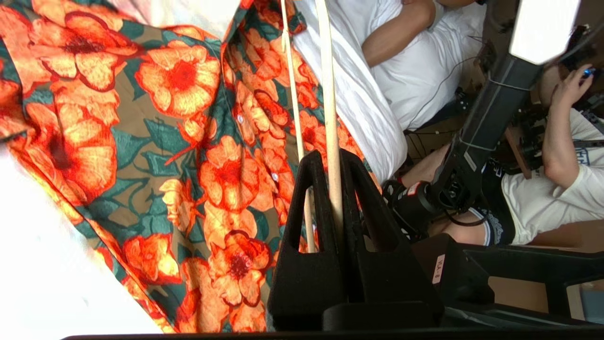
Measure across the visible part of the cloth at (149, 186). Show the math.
True span ~ 35.0 cm
Edge pixels: (149, 26), (149, 315)
Span in pixels = 315 - 26 = 289 px
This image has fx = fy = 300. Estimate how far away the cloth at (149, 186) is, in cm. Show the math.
Distance from the camera = focal length * true span / span in pixels = 300 * 35.0 / 289 = 36.3 cm
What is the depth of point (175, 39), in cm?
40.2
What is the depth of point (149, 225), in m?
0.35
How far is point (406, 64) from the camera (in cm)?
137.6
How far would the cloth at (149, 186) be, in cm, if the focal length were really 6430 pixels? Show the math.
Distance from the camera = focal length * true span / span in pixels = 6430 * 35.0 / 289 = 778.7 cm
